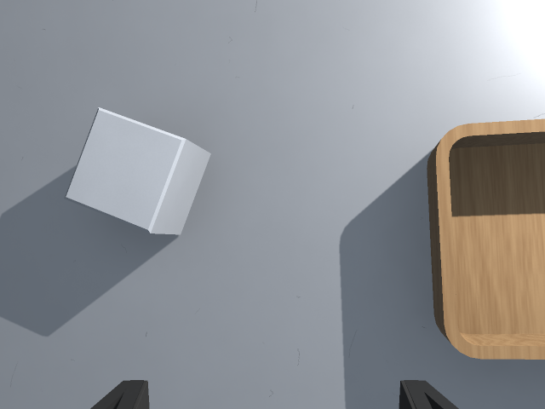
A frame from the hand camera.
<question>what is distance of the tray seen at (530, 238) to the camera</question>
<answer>Approx. 30.9 cm</answer>
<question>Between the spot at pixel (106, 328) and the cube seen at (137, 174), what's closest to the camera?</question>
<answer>The cube seen at (137, 174)</answer>
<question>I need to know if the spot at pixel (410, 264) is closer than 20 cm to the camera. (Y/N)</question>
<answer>N</answer>
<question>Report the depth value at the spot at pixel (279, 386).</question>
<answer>Approx. 32.8 cm</answer>
